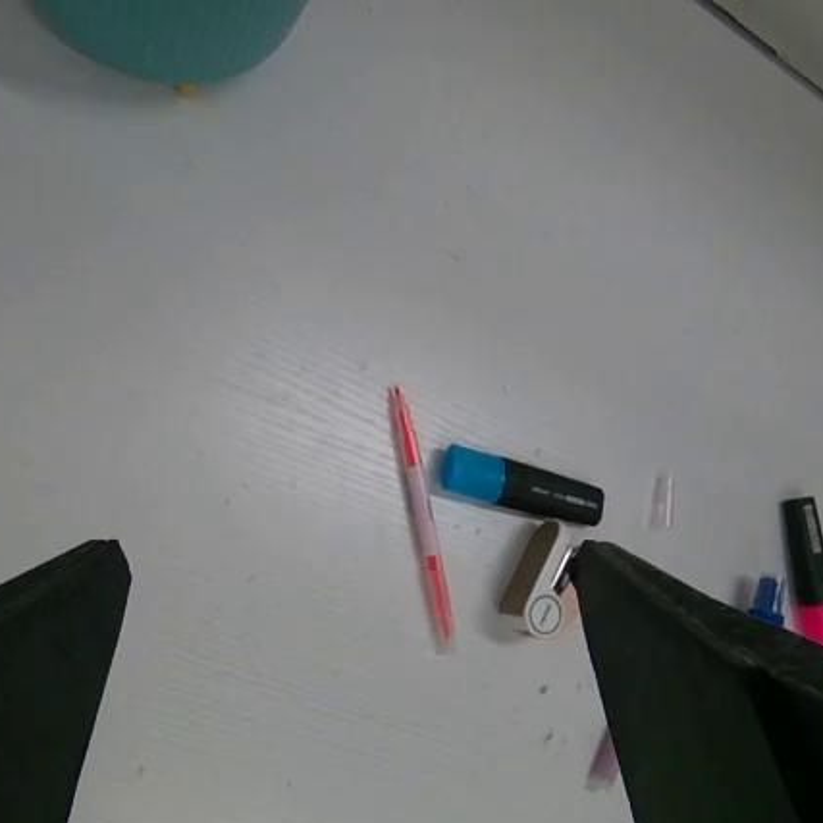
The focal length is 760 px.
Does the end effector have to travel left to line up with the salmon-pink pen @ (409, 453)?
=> No
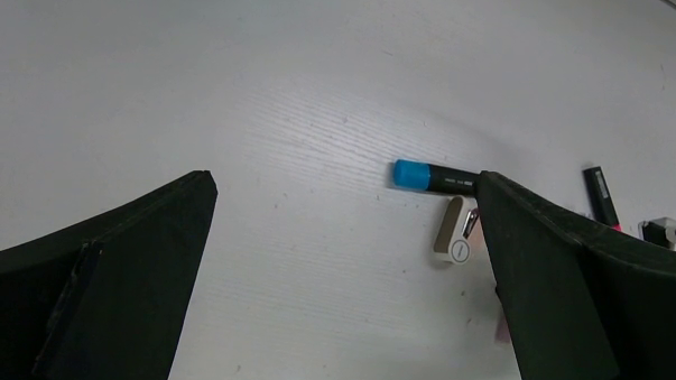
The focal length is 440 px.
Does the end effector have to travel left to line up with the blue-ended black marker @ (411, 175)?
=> No
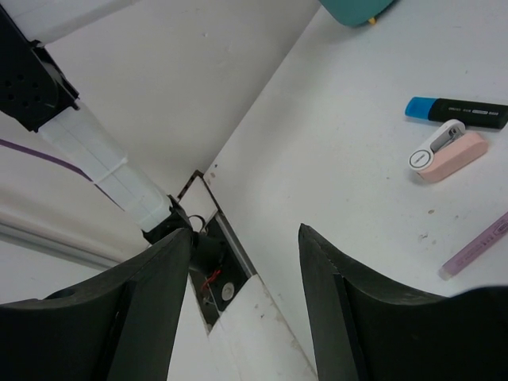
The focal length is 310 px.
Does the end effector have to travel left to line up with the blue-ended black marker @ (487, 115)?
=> No
